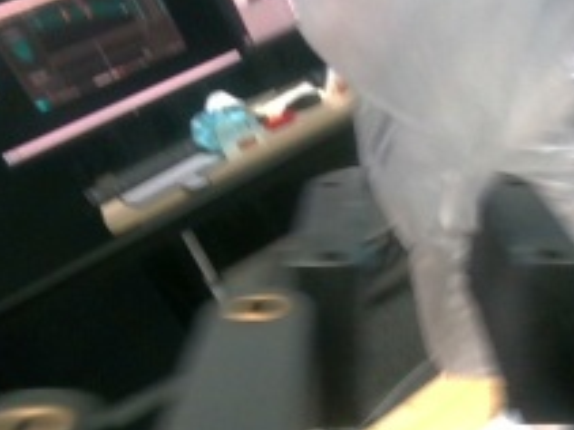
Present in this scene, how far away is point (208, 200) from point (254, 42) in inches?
25.86

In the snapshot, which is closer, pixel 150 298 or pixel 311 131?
pixel 311 131

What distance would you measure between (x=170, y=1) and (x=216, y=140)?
0.40 m

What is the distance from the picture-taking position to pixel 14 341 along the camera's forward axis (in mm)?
1770

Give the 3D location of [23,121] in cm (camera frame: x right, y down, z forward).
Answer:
(-57.0, -20.2, 143.3)

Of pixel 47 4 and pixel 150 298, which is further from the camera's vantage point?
pixel 150 298

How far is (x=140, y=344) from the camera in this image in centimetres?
174.5

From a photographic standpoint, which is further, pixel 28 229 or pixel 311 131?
pixel 28 229

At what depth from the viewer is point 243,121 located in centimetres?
131.4

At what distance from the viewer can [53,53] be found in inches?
56.50

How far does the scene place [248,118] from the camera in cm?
131.5

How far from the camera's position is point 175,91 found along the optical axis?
153.7 centimetres

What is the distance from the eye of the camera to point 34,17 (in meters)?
1.41

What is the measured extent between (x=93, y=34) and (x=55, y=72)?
12.1 cm

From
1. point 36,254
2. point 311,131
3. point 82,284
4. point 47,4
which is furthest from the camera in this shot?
point 36,254

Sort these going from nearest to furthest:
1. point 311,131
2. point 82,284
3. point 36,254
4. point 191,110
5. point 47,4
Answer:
point 82,284, point 311,131, point 47,4, point 191,110, point 36,254

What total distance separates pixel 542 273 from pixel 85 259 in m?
0.99

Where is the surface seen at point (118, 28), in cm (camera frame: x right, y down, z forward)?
(-37.6, -42.4, 147.1)

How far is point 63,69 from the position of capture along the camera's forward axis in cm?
144.6

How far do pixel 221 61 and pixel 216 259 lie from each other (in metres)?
0.52

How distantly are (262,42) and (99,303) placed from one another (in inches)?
32.61

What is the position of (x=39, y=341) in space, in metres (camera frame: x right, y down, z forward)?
(-0.683, 0.360, 1.768)

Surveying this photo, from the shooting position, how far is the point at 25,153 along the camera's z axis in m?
1.45
